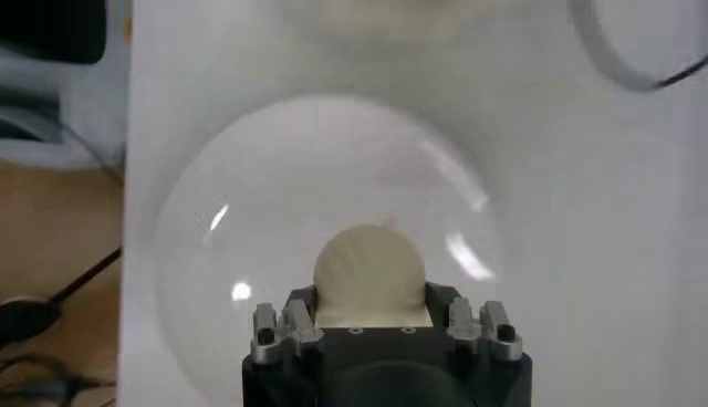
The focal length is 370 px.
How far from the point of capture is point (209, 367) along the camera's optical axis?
327mm

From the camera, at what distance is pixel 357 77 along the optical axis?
0.34 meters

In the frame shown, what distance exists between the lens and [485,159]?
0.37 metres

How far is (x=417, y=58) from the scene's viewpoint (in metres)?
0.35

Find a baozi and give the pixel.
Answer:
(368,277)

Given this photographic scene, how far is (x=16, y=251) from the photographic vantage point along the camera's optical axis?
995mm

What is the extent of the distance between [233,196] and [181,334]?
0.426 ft

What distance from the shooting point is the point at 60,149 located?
2.588 feet

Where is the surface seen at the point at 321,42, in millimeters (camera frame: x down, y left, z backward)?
(-156, 33, -338)

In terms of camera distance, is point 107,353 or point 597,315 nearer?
point 597,315

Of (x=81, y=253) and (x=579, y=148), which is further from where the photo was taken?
(x=81, y=253)

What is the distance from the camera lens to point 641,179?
1.293ft

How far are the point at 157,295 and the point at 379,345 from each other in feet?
0.79

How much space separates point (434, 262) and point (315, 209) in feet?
0.41

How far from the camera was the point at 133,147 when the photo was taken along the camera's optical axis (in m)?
0.32

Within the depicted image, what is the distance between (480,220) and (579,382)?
22.8 centimetres

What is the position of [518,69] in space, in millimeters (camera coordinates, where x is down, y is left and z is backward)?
(-143, -164, -367)

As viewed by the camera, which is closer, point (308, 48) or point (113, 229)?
point (308, 48)
